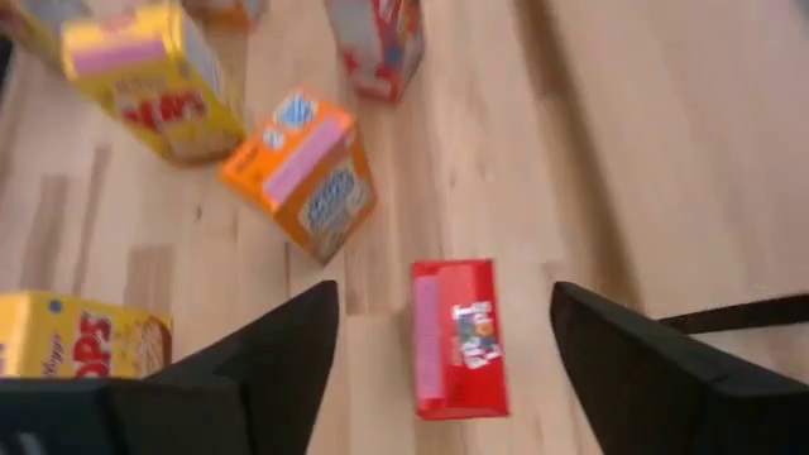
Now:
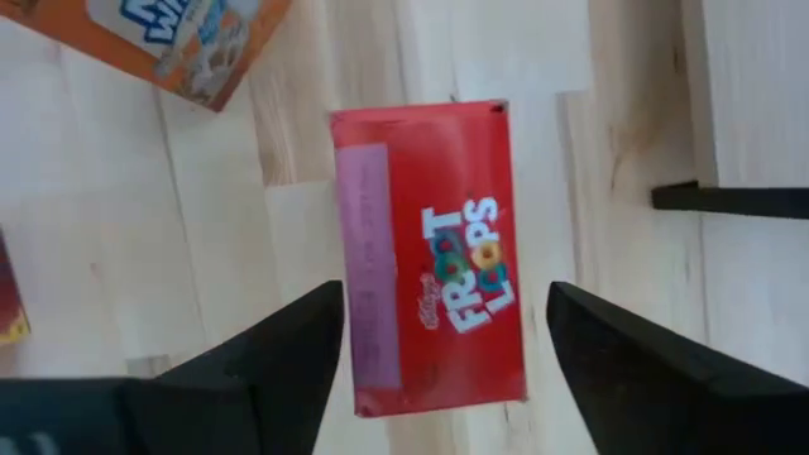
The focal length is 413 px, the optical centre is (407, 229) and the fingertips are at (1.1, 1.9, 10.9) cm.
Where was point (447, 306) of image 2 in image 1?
[465, 354]
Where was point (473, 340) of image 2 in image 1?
[479, 374]
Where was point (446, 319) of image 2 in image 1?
[465, 360]
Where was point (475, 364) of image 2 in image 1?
[480, 388]
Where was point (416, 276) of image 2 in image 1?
[450, 337]
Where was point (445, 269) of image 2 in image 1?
[464, 335]
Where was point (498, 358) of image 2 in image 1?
[492, 386]
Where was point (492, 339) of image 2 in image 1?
[489, 374]
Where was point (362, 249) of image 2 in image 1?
[423, 324]
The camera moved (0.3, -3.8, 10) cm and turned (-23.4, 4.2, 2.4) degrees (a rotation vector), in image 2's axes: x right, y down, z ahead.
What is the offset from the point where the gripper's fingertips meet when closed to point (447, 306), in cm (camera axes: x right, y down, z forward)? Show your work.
In image 1: (465, 354)
Lens distortion: small
Without the rotation = (465, 354) rotated by (23.4, -4.2, -2.4) degrees = (434, 179)
Parallax in y = 179 − 306 = -127 px
Pixels from centre = 179 − 229 = -50 px
Depth = (focal length × move down − pixels from centre × move ahead) ÷ parallax = (413 × (-3.8) − (-50) × 10) ÷ (-127) = (-1569.4 − (-500)) ÷ (-127) = -1069.4 ÷ (-127) = 8.4 cm
Right of the camera = (x − centre x) × depth ÷ focal length = (447 − 407) × 8.4 ÷ 413 = 0.8 cm
Down from the camera = (y − centre y) × depth ÷ focal length = (306 − 229) × 8.4 ÷ 413 = 1.6 cm
From the fingertips = (right, down, depth) − fingertips = (0.8, 1.6, 8.4) − (1.1, 1.9, 10.9) = (-0.3, -0.3, -2.5) cm
Between the fingers? maybe
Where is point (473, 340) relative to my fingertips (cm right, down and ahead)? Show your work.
In image 1: (479, 374)
Lens distortion: small
Without the rotation = (479, 374) rotated by (23.4, -4.2, -2.4) degrees = (447, 197)
Parallax in y = 197 − 340 = -143 px
Pixels from centre = 197 − 229 = -32 px
Depth = (focal length × move down − pixels from centre × move ahead) ÷ parallax = (413 × (-3.8) − (-32) × 10) ÷ (-143) = (-1569.4 − (-320)) ÷ (-143) = -1249.4 ÷ (-143) = 8.7 cm
Right of the camera = (x − centre x) × depth ÷ focal length = (473 − 407) × 8.7 ÷ 413 = 1.4 cm
Down from the camera = (y − centre y) × depth ÷ focal length = (340 − 229) × 8.7 ÷ 413 = 2.3 cm
From the fingertips = (right, down, depth) − fingertips = (1.4, 2.3, 8.7) − (1.1, 1.9, 10.9) = (0.3, 0.4, -2.2) cm
Between the fingers? yes
